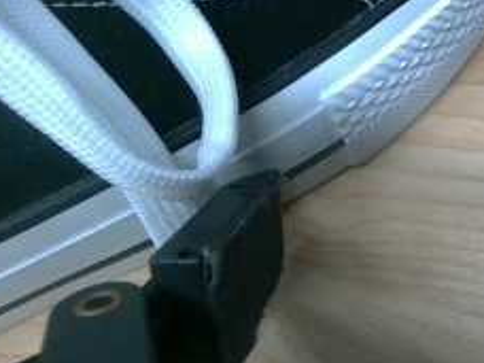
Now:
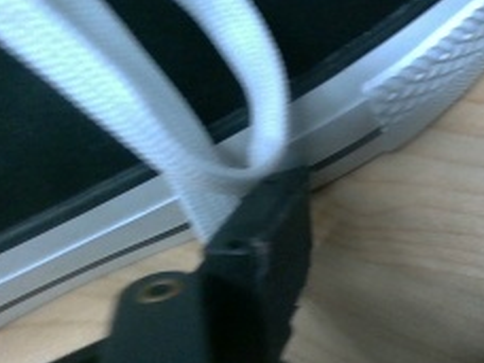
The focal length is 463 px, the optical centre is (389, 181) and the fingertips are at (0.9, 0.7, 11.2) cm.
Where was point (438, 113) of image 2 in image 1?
[403, 125]
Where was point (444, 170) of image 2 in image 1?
[413, 182]
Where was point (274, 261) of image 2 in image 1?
[230, 269]
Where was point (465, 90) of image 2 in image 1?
[430, 102]
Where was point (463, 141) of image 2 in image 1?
[431, 152]
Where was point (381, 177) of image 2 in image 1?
[347, 191]
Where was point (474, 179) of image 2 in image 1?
[444, 190]
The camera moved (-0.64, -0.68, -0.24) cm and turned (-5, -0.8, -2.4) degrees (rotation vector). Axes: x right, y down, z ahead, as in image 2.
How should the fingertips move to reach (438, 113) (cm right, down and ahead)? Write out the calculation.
Match in image 1: (403, 125)
Lens distortion: small
With the camera's turn undone = (403, 125) rotated by (5, 0.8, 2.4) degrees = (413, 84)
Parallax in y = 84 − 113 = -29 px
Pixels from centre = 84 − 181 = -97 px
Depth = (focal length × move down − pixels from centre × move ahead) / parallax = (463 × (-0.68) − (-97) × (-0.24)) / (-29) = (-314.84 − 23.28) / (-29) = -338.12 / (-29) = 11.7 cm
Right of the camera = (x − centre x) × depth / focal length = (438 − 389) × 11.7 / 463 = 1.2 cm
Down from the camera = (y − centre y) × depth / focal length = (113 − 181) × 11.7 / 463 = -1.7 cm
From the fingertips = (right, down, depth) − fingertips = (1.2, -1.7, 11.7) − (0.9, 0.7, 11.2) = (0.3, -2.4, 0.5) cm
Would the fingertips close on that exact spot? no
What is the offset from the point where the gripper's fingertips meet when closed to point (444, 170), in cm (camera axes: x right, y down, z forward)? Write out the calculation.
Match in image 1: (413, 182)
Lens distortion: small
With the camera's turn undone = (413, 182) rotated by (5, 0.8, 2.4) degrees = (420, 143)
Parallax in y = 143 − 170 = -27 px
Pixels from centre = 143 − 181 = -38 px
Depth = (focal length × move down − pixels from centre × move ahead) / parallax = (463 × (-0.68) − (-38) × (-0.24)) / (-27) = (-314.84 − 9.12) / (-27) = -323.96 / (-27) = 12.0 cm
Right of the camera = (x − centre x) × depth / focal length = (444 − 389) × 12.0 / 463 = 1.4 cm
Down from the camera = (y − centre y) × depth / focal length = (170 − 181) × 12.0 / 463 = -0.3 cm
From the fingertips = (right, down, depth) − fingertips = (1.4, -0.3, 12.0) − (0.9, 0.7, 11.2) = (0.5, -1.0, 0.8) cm
Would the fingertips close on that exact spot? maybe
